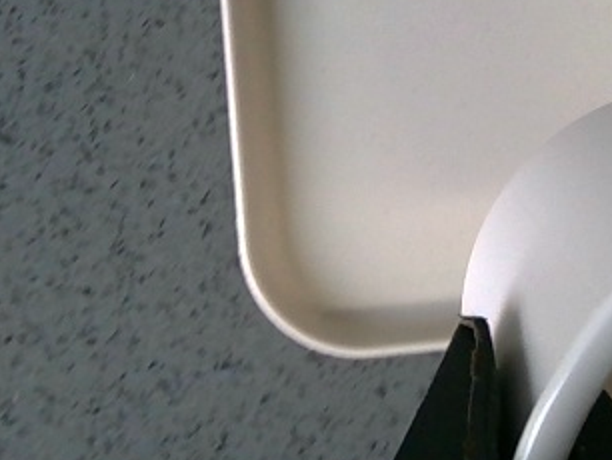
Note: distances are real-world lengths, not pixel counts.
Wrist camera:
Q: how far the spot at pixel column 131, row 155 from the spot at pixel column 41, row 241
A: 3.5 centimetres
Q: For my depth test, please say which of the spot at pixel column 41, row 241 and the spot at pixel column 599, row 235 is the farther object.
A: the spot at pixel column 41, row 241
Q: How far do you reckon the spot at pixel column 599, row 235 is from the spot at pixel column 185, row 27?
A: 17.4 centimetres
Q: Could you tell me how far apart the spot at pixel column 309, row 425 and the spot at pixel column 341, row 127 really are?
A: 8.8 centimetres
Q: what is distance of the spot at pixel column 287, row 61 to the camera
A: 23.2 centimetres
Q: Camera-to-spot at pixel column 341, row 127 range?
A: 23.3 centimetres
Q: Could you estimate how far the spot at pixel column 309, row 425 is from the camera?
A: 24.2 centimetres
